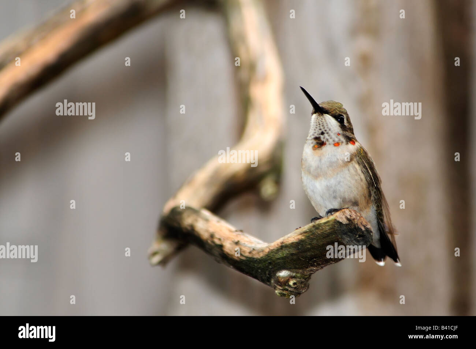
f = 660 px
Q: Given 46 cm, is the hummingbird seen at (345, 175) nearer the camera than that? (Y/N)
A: Y
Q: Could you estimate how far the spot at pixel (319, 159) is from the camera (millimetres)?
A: 267
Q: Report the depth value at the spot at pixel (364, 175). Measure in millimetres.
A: 274
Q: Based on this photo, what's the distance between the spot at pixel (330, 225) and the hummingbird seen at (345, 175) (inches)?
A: 0.9
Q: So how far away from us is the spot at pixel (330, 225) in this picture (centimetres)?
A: 26.0
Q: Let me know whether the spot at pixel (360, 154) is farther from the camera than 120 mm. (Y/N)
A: Y
